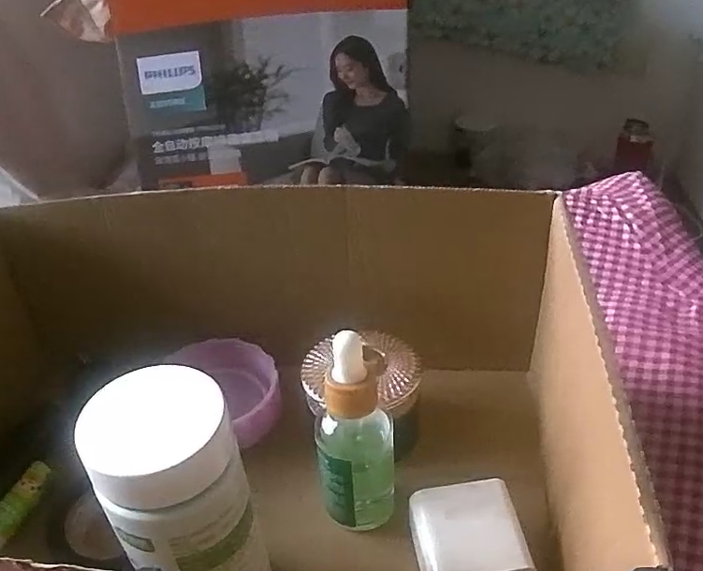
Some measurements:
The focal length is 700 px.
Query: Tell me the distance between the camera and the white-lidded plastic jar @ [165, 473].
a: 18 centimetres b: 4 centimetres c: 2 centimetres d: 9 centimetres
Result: a
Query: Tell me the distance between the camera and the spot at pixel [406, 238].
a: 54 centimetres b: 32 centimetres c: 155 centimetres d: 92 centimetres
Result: b
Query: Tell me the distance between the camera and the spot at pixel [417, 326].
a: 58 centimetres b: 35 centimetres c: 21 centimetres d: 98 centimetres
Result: b
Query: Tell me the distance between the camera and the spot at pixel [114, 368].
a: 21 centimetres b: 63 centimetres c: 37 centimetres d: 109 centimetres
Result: c
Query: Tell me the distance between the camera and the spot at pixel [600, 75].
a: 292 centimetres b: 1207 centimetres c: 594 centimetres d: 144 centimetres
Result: d
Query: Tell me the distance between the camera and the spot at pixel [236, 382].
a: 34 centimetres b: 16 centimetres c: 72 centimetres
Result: a
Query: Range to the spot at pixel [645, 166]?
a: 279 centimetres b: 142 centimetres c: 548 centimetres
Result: b
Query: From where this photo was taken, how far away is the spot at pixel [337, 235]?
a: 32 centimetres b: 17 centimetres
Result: a
